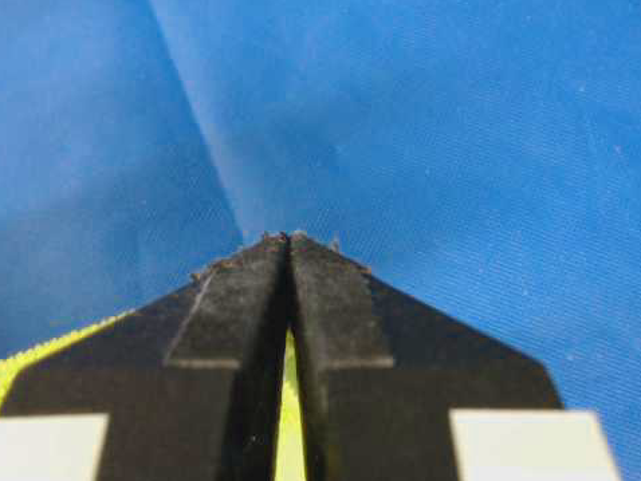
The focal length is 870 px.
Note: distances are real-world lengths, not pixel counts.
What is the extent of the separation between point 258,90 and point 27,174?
76 millimetres

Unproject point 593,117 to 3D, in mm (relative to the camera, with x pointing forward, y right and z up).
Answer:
(286, 89, 40)

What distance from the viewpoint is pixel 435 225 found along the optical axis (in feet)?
0.887

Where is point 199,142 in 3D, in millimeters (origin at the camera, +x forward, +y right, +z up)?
(270, -38, 30)

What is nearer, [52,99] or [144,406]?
[144,406]

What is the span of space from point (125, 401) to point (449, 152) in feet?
0.704

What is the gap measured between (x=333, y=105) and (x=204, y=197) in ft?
0.168

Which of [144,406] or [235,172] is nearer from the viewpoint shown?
[144,406]

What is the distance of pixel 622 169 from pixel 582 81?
0.032 metres

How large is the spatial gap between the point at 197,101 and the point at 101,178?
1.53 inches

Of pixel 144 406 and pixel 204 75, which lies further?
pixel 204 75

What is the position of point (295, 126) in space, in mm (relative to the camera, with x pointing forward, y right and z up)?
(274, -8, 36)

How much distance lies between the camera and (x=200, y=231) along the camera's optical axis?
0.263 m

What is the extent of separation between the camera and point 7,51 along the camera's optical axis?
0.271m

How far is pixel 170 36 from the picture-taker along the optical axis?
0.912 feet

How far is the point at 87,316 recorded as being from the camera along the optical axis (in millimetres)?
254

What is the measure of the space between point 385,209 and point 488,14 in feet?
0.257

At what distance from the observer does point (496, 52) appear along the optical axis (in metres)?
0.288

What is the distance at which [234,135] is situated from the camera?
0.271 meters

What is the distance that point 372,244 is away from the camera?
267 millimetres

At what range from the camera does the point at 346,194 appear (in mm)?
270
